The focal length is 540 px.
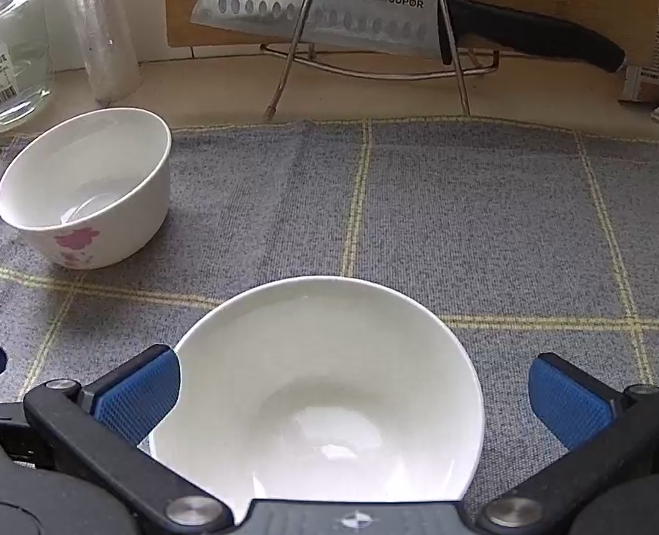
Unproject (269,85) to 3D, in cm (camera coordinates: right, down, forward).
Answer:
(-4.9, -14.5, 41.5)

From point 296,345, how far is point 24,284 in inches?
7.37

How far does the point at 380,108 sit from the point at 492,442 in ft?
0.829

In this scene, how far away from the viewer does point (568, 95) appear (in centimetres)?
38.1

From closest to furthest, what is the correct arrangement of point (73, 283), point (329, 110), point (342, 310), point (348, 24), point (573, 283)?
1. point (342, 310)
2. point (573, 283)
3. point (73, 283)
4. point (348, 24)
5. point (329, 110)

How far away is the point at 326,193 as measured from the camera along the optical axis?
0.322m

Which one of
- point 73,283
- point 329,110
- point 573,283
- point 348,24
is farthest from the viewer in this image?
point 329,110

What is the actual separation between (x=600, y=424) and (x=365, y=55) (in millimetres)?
399

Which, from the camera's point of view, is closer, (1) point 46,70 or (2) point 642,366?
(2) point 642,366

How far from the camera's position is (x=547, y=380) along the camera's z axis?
117 millimetres

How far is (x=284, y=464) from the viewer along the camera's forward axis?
0.677 feet

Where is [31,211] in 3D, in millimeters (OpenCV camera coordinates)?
(-178, -30, 287)

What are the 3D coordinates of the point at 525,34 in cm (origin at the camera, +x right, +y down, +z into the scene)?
(12.4, -14.7, 30.6)

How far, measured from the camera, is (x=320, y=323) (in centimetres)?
20.9

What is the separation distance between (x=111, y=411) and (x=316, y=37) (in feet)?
1.016

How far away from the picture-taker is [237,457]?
0.656ft

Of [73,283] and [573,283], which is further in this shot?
[73,283]

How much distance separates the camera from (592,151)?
1.080ft

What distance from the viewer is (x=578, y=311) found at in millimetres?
249

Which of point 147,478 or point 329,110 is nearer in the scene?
point 147,478

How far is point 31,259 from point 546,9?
1.213ft

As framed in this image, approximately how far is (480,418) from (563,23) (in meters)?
0.265

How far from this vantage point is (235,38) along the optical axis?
1.168ft
